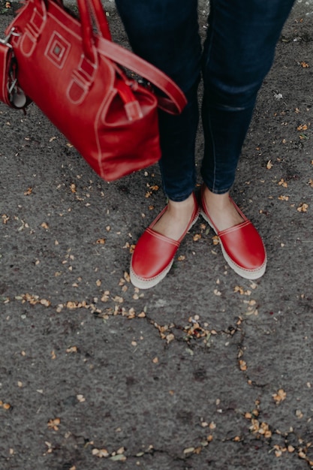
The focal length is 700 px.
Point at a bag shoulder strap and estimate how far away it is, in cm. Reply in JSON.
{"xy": [146, 73], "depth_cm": 103.0}
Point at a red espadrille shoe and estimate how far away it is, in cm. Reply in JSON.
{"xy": [155, 254], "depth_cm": 147.1}
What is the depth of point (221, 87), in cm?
117.9
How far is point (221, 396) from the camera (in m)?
1.369
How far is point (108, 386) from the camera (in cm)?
138.3
